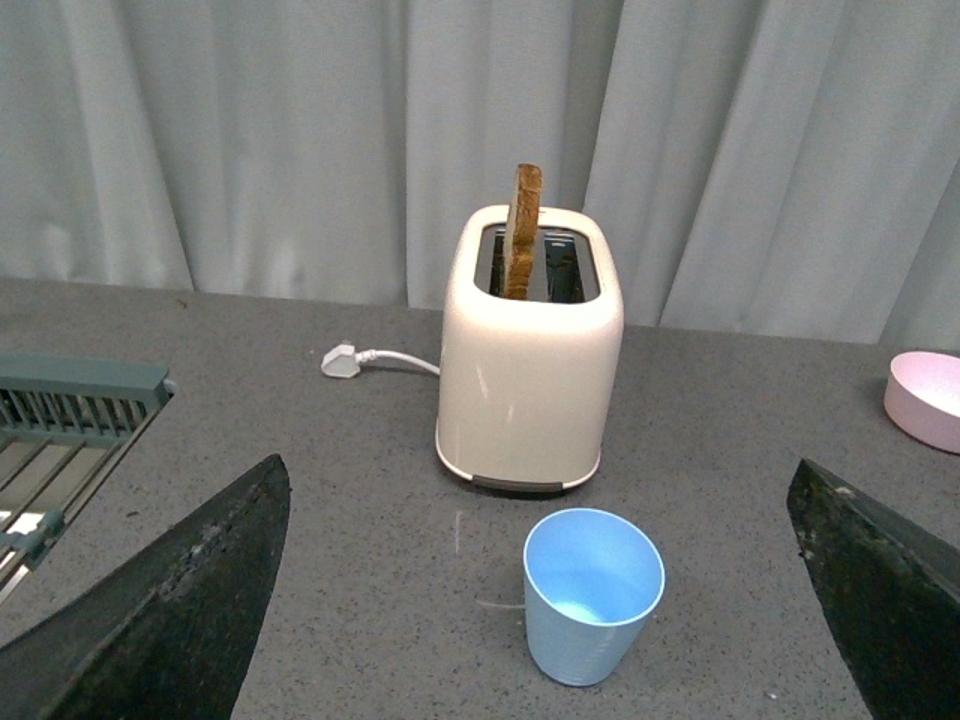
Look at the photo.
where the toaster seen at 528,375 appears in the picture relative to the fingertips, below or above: above
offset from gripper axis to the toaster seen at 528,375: right by 2.4 centimetres / down by 14.1 centimetres
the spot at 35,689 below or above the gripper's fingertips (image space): below
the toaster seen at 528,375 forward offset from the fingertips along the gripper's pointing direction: 27.1 centimetres
